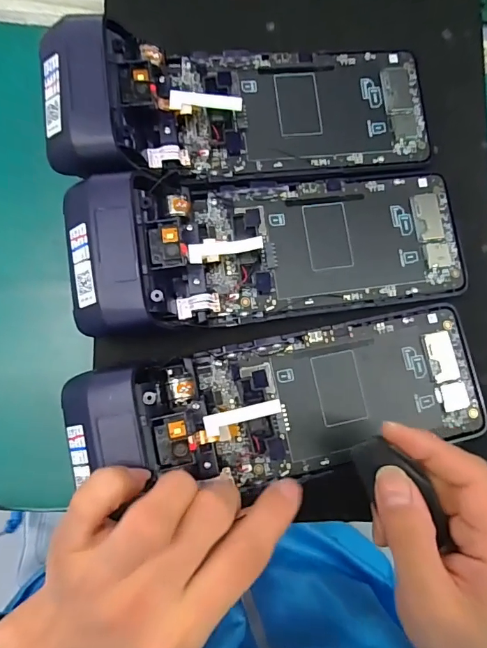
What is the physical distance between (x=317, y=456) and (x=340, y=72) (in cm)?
23.4

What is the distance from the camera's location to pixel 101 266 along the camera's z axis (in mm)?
203

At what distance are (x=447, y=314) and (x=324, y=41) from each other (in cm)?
20.6

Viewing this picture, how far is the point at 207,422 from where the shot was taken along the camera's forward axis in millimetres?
220

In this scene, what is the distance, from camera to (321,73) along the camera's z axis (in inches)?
10.56

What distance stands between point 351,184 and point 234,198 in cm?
7.2

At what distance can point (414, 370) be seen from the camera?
0.826 feet

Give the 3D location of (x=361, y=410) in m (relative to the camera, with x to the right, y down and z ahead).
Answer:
(0.067, 0.049, 0.246)

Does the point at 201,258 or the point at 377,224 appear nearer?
the point at 201,258

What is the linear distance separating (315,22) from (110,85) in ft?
0.551

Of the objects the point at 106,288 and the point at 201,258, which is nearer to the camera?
the point at 106,288

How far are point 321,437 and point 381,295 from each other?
91 mm

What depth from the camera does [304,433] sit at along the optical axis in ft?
0.792

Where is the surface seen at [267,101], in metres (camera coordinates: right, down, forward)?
(0.015, -0.136, 0.263)

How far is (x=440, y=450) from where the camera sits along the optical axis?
0.193m

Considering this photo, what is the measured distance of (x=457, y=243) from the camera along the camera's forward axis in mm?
265

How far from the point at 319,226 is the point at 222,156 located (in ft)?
0.232

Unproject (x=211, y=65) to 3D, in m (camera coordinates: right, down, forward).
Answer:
(-0.020, -0.156, 0.261)

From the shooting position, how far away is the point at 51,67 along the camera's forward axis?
21.6cm

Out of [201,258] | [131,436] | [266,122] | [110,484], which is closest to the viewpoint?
[110,484]

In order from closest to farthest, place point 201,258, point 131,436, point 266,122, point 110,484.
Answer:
point 110,484 < point 131,436 < point 201,258 < point 266,122

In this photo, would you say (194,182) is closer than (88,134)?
No

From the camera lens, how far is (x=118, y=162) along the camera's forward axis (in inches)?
8.58
